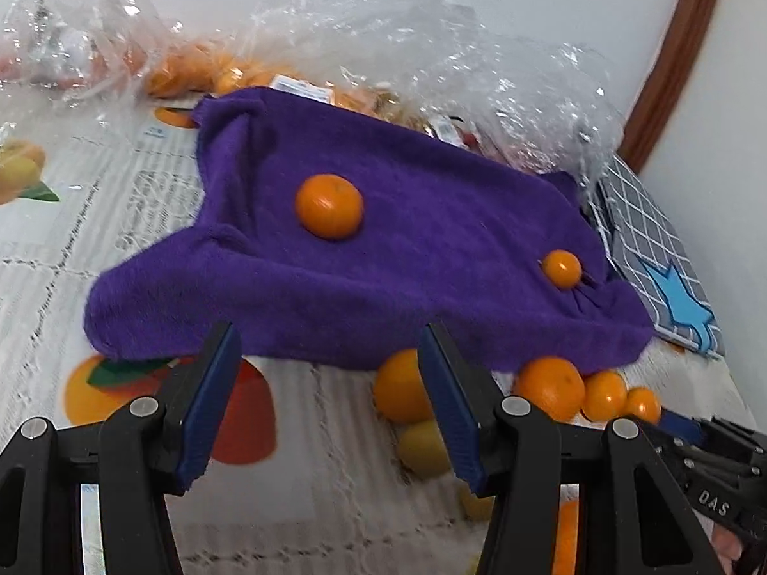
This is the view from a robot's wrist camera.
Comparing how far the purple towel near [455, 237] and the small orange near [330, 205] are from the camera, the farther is the purple towel.
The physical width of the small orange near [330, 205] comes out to 4.0 cm.
